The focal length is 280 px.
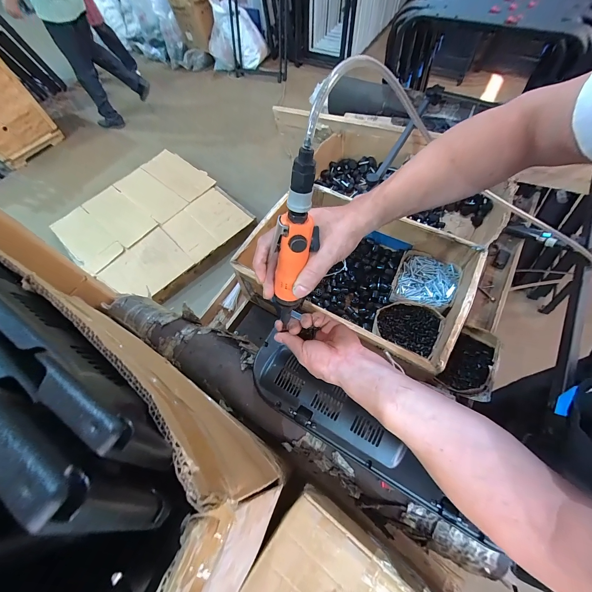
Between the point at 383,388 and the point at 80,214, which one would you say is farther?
the point at 80,214

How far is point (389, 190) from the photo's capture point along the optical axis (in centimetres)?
33.8

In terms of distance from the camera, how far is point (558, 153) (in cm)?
32.1

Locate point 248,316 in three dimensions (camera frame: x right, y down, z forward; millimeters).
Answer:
(-137, 58, 804)

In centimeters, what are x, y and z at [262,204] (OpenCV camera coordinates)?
(-24.7, -66.9, 202.6)

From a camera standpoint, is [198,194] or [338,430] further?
[198,194]

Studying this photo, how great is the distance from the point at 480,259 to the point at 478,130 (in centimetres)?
37.7

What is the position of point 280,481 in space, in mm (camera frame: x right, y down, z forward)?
(-21, 250, 376)

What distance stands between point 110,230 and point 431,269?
194.9cm

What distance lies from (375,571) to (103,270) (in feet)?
6.149

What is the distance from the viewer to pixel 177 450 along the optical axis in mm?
170

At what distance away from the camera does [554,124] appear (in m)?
0.311

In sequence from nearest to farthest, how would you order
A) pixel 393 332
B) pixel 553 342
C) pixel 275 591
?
pixel 275 591 → pixel 393 332 → pixel 553 342

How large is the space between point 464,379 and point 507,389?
0.178 metres

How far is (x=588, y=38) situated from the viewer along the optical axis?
0.667 meters

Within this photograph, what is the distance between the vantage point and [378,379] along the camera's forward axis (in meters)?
0.367

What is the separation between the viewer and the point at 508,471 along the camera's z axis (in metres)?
0.281

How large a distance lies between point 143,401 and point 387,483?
1.306 feet

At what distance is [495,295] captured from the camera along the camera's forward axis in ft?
2.677

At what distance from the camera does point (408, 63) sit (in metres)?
1.160

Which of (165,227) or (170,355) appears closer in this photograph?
(170,355)

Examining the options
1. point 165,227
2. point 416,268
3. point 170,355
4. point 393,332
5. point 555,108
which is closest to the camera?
point 555,108

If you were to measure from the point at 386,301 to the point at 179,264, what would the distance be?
1.341 m
